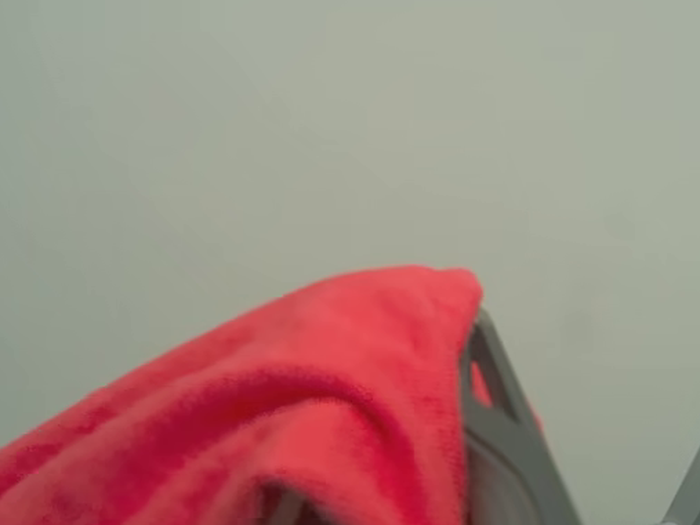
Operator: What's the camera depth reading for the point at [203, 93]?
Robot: 583 mm.
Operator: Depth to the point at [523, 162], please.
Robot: 558 mm.
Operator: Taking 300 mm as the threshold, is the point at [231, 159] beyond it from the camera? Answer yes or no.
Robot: Yes.
